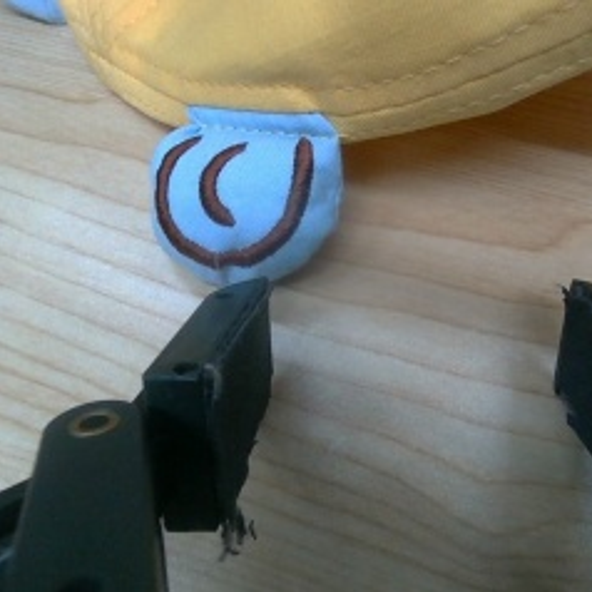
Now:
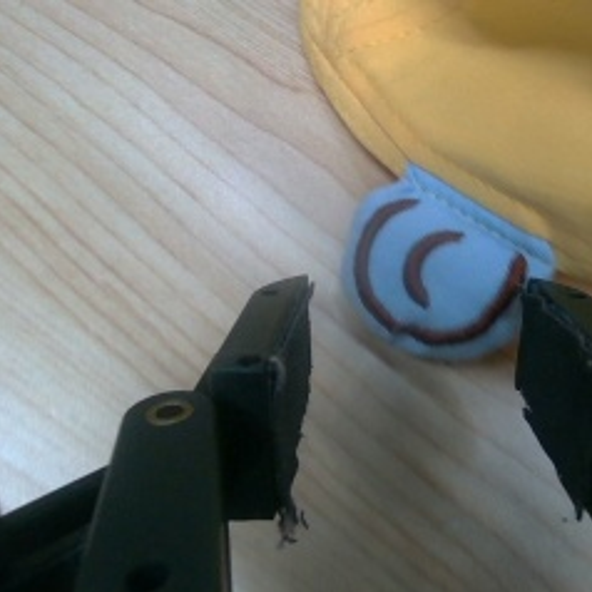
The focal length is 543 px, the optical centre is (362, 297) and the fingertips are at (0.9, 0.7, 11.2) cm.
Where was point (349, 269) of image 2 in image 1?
[157, 224]
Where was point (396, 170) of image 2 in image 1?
[182, 122]
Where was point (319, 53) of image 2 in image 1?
[96, 57]
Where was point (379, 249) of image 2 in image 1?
[175, 190]
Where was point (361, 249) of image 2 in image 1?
[160, 197]
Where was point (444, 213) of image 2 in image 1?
[227, 134]
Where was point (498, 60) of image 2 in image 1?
out of view
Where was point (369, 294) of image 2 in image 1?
[179, 237]
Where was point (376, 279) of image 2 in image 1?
[181, 220]
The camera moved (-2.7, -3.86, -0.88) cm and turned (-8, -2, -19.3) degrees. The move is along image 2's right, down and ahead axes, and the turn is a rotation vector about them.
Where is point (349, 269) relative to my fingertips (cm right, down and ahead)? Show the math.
In image 1: (157, 224)
Lens distortion: small
With the camera's turn undone = (157, 224) rotated by (8, 2, 19.3) degrees = (220, 84)
Parallax in y = 84 - 269 = -185 px
Pixels from centre = 84 - 297 = -213 px
Depth = (focal length * move down - pixels from centre * move ahead) / parallax = (543 * (-3.86) - (-213) * (-0.88)) / (-185) = (-2095.98 - 187.44) / (-185) = -2283.42 / (-185) = 12.3 cm
Right of the camera = (x - centre x) * depth / focal length = (349 - 362) * 12.3 / 543 = -0.3 cm
Down from the camera = (y - centre y) * depth / focal length = (269 - 297) * 12.3 / 543 = -0.6 cm
From the fingertips = (right, down, depth) - fingertips = (-0.3, -0.6, 12.3) - (0.9, 0.7, 11.2) = (-1.2, -1.3, 1.1) cm
Between the fingers? no
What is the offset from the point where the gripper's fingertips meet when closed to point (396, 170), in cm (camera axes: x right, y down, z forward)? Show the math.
In image 1: (182, 122)
Lens distortion: small
With the camera's turn undone = (182, 122) rotated by (8, 2, 19.3) degrees = (276, -13)
Parallax in y = -13 - 170 = -183 px
Pixels from centre = -13 - 297 = -310 px
Depth = (focal length * move down - pixels from centre * move ahead) / parallax = (543 * (-3.86) - (-310) * (-0.88)) / (-183) = (-2095.98 - 272.8) / (-183) = -2368.78 / (-183) = 12.9 cm
Right of the camera = (x - centre x) * depth / focal length = (396 - 362) * 12.9 / 543 = 0.8 cm
Down from the camera = (y - centre y) * depth / focal length = (170 - 297) * 12.9 / 543 = -3.0 cm
From the fingertips = (right, down, depth) - fingertips = (0.8, -3.0, 12.9) - (0.9, 0.7, 11.2) = (-0.1, -3.7, 1.7) cm
Between the fingers? no
